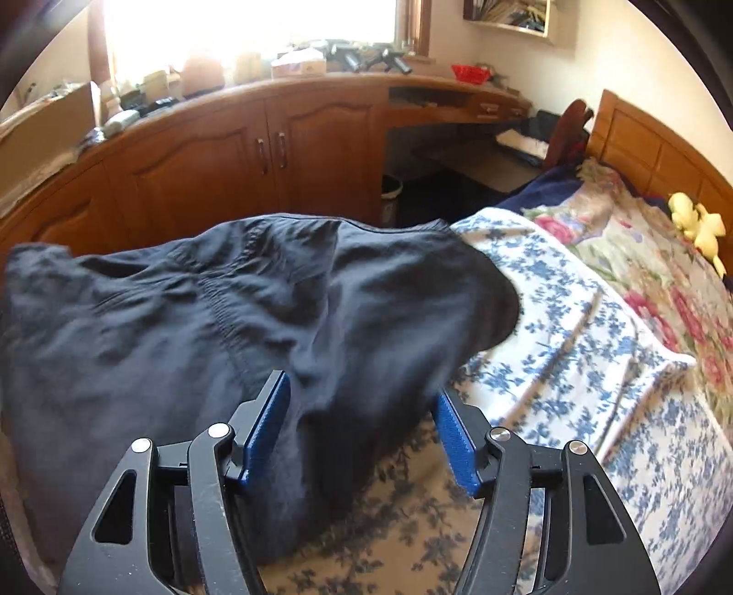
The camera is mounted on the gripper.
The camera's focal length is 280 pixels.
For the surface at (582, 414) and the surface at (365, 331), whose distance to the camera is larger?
The surface at (582, 414) is further.
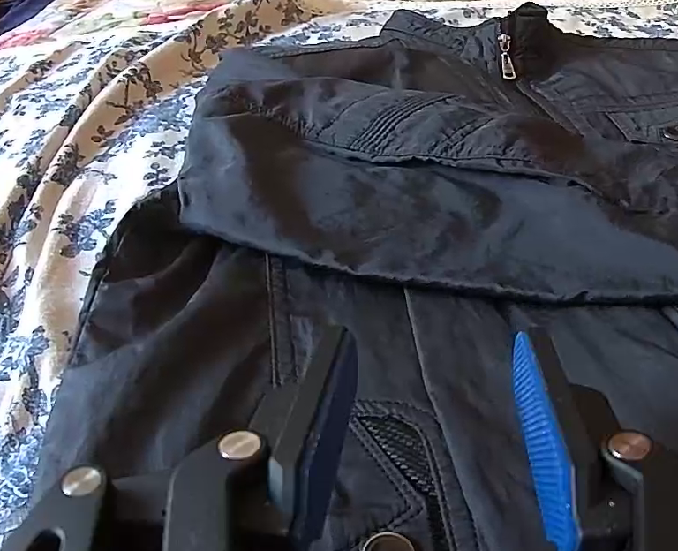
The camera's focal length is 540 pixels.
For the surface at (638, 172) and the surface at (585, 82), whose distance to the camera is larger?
The surface at (585, 82) is further.
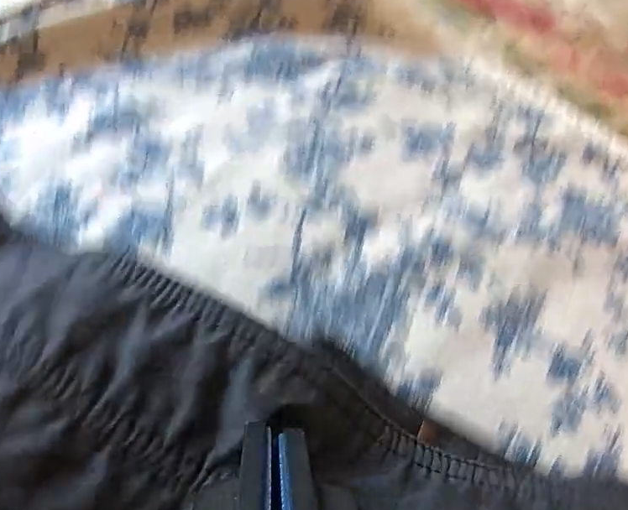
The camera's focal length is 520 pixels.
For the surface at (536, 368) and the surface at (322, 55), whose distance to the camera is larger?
The surface at (322, 55) is further.
